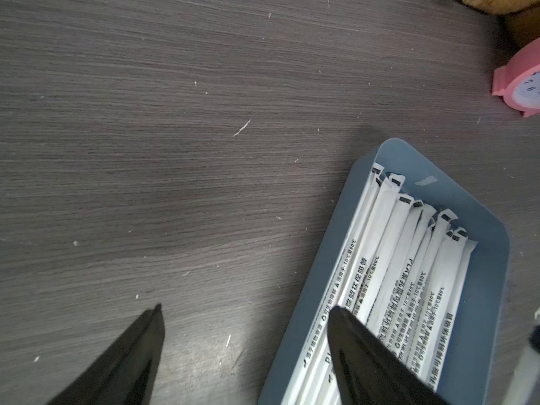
Q1. Using the camera on my hand, how far up or down is the blue-grey storage box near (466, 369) from where I point (cm)? Positive means up.
A1. -14.7

Q2. how far ahead of the gripper tips is the blue-grey storage box along its axis
Answer in cm.
A2. 6.0

Q3. I'm aiming for the blue-grey storage box: left or right from here?
A3. right

